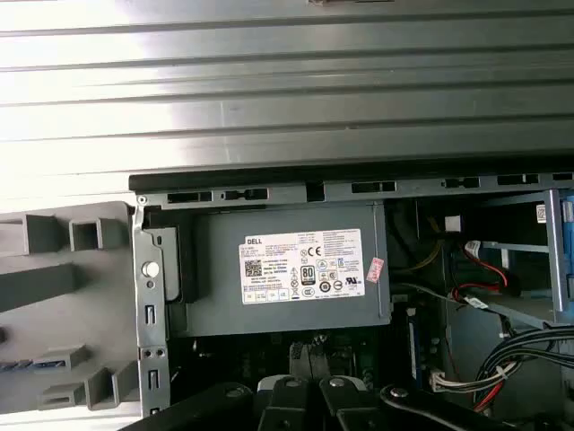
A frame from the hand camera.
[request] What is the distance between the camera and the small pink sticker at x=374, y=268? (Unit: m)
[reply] 0.225 metres
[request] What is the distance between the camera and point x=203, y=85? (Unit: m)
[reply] 0.384 metres
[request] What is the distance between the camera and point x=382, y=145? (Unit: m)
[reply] 0.385 metres
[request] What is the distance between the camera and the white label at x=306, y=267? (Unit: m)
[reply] 0.224 metres
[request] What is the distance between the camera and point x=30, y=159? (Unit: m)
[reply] 0.378 metres
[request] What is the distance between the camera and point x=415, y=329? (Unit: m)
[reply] 0.341 metres
